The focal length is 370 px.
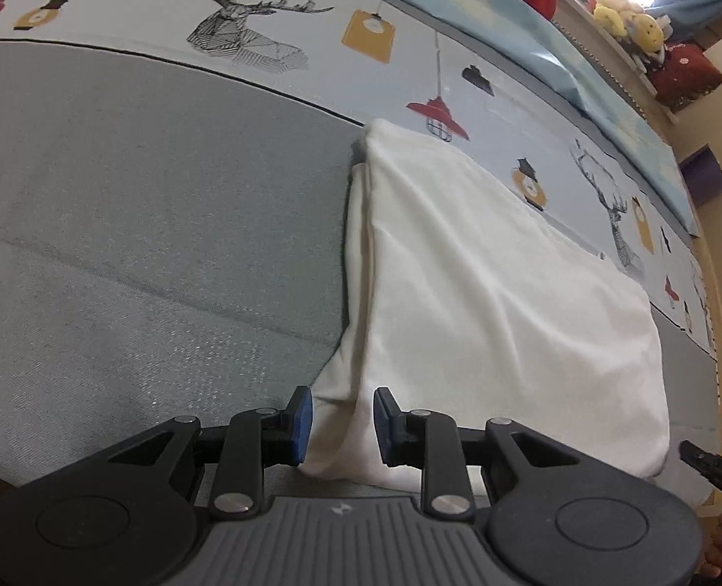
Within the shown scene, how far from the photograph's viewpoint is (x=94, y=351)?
0.173 m

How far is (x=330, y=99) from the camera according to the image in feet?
1.022

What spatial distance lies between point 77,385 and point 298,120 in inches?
10.25

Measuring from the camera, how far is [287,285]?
23.8cm

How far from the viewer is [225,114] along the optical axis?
26.1 cm

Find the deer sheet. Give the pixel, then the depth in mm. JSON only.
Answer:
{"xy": [266, 39], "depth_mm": 309}

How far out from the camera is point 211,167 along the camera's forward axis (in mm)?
242

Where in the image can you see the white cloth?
(494, 292)

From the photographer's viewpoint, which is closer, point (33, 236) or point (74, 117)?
point (33, 236)

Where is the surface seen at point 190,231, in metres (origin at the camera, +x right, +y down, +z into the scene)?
(-0.111, -0.041, 0.222)

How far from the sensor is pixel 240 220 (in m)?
0.238

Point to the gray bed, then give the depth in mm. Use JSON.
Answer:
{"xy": [131, 233], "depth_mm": 204}

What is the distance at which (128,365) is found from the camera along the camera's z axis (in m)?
0.181

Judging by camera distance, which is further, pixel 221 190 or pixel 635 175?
pixel 635 175

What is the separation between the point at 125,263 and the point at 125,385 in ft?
0.248

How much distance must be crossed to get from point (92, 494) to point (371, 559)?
0.054 m

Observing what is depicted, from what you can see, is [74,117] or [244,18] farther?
[244,18]

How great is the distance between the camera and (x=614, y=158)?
633 millimetres

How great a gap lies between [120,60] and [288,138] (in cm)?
18.8

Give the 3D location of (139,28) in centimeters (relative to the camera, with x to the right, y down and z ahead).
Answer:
(-22.0, -27.4, 25.2)
